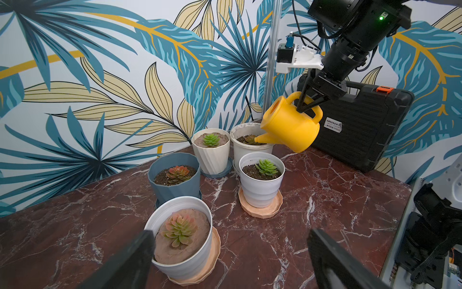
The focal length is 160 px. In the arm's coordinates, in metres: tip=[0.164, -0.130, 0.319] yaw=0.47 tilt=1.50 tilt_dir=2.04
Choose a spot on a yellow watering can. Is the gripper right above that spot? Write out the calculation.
Yellow watering can: at (289, 124)
Spot straight below the gripper: below the picture
Offset right in the picture ≈ 0.145 m
Offset up in the picture ≈ 0.304 m
Picture right, in the arm's axes = (cos(yaw), sin(yaw)) = (cos(0.47), sin(0.47)) = (0.892, 0.453)
Picture up, in the arm's axes = (-sin(yaw), cos(yaw)) = (-0.453, 0.892)
Move = offset right × picture right + offset up × picture up = 0.145 × (0.892, 0.453) + 0.304 × (-0.453, 0.892) = (-0.008, 0.337) m
Target = tip + move = (0.164, -0.130) + (-0.008, 0.337) = (0.156, 0.207) m
Distance to move = √((-0.008)² + 0.337²) = 0.337 m
Lined up (within 0.02 m)? 0.337 ≥ 0.02, so no
